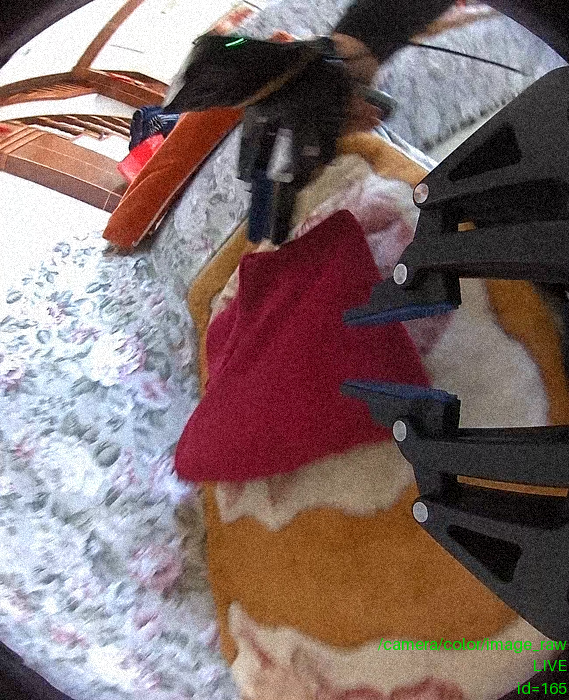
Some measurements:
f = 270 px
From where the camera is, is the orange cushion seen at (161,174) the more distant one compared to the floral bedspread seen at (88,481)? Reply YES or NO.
YES
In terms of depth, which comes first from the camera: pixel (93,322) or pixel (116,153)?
Pixel (93,322)
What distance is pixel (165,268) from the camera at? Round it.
Approx. 55cm
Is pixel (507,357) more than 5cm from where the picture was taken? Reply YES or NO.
YES
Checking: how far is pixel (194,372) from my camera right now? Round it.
Approx. 48cm
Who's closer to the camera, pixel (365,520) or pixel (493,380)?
Pixel (493,380)
